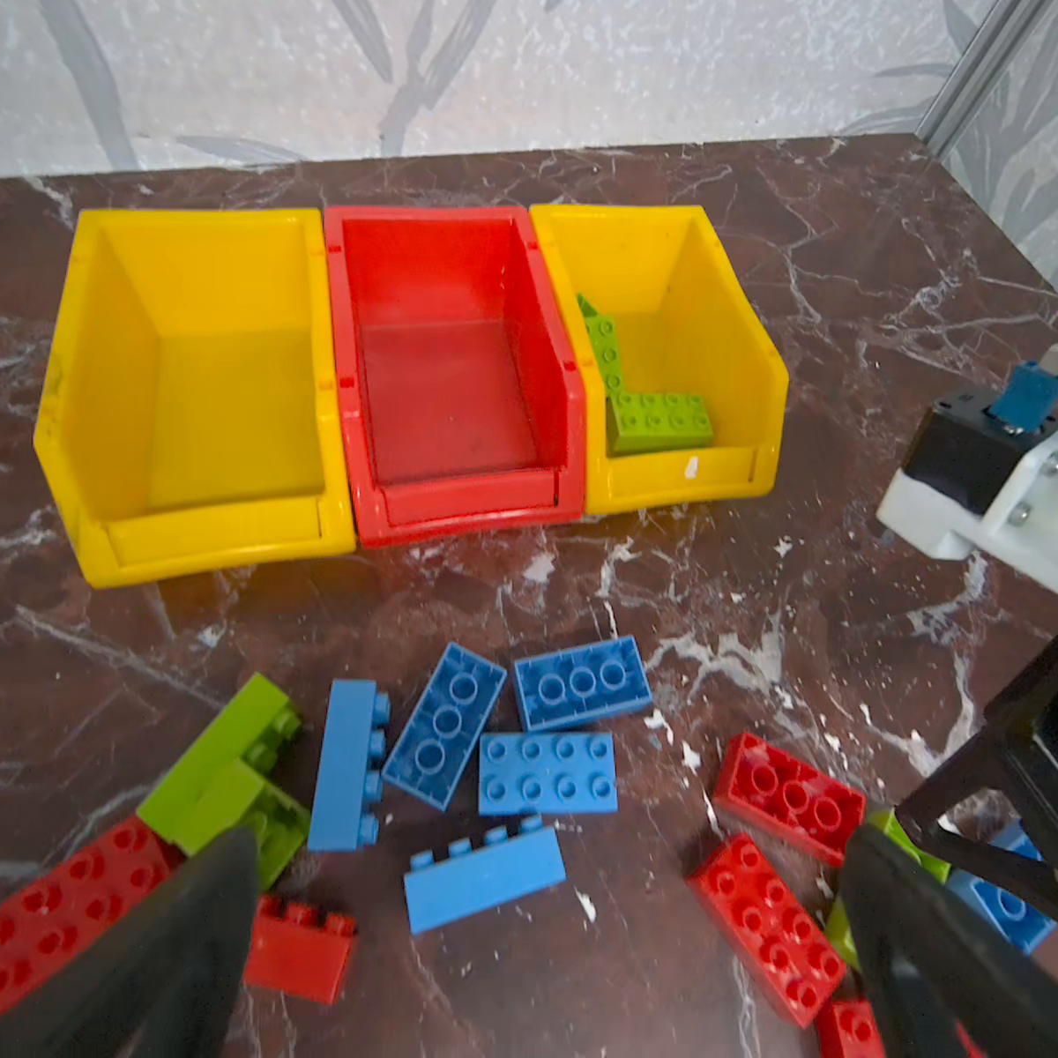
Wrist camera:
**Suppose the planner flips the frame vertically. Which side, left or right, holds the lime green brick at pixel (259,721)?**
Left.

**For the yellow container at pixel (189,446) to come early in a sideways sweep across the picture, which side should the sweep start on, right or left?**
Left.

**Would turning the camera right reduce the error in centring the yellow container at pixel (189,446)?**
No.

